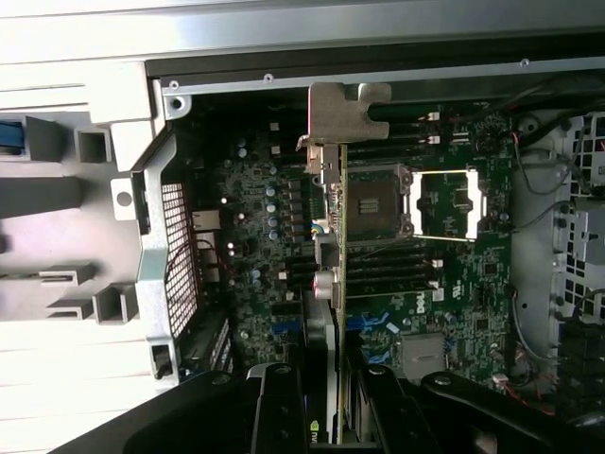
Query: camera to pixel (404, 204) distance pls
A rough figure will do.
Result: ~35 cm
Query: the camera and pixel (305, 128) less than 20 cm apart? Write 1 for yes and 0 for no.
Result: 0
Query: Guess how far pixel (468, 87) is from the lens. A rough figure will do.
Result: ~29 cm
Query: Tell me the distance from the viewpoint to pixel (214, 14). A rough figure will do.
Result: ~34 cm
